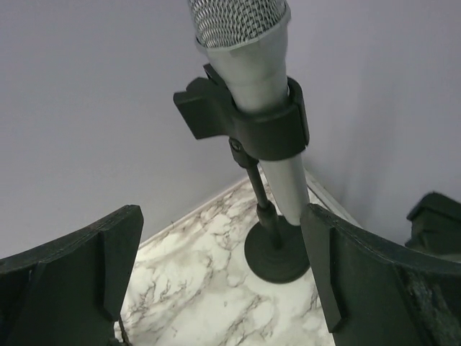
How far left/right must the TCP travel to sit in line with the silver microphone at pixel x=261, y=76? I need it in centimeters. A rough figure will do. Approximately 2 cm to the right.
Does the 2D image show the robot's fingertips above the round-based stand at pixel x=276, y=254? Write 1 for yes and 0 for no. 1.
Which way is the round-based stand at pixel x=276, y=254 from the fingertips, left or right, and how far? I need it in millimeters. Should be 76 mm to the right.
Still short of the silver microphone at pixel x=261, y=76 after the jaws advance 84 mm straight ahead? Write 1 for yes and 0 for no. 0
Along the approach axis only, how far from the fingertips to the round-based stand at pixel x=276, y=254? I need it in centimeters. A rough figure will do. 11 cm ahead.
